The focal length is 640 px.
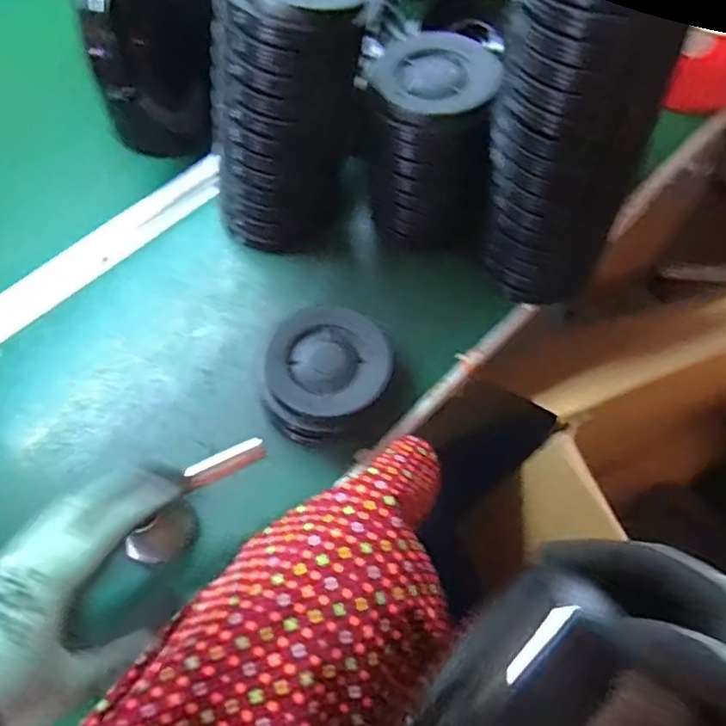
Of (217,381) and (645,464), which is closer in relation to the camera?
(217,381)

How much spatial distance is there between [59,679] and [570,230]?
1.669 ft

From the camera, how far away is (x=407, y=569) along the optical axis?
1.464ft

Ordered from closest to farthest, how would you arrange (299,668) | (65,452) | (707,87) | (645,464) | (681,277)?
(299,668), (65,452), (707,87), (645,464), (681,277)

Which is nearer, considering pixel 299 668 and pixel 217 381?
pixel 299 668

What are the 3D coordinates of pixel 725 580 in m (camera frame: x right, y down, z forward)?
(0.182, 0.109, 0.322)

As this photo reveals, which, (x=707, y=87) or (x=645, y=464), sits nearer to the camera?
(x=707, y=87)

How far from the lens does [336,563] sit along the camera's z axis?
42.2cm

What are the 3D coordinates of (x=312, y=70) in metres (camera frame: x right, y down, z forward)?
(-0.043, -0.248, 0.543)

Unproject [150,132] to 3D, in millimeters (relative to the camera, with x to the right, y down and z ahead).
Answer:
(-237, -257, 717)

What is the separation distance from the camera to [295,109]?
569 millimetres

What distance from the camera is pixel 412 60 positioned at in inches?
22.12

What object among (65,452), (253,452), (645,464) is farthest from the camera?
(645,464)

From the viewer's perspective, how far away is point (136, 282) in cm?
64.5

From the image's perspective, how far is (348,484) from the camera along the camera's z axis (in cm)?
47.7

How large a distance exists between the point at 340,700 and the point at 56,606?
7.18 inches

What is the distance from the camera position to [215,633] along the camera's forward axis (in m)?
0.402

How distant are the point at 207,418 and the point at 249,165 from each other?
0.248 m

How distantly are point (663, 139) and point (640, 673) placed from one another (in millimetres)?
702

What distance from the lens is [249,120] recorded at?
58.4cm

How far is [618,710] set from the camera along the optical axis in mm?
305

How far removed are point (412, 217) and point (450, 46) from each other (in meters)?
0.165

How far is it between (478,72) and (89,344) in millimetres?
436
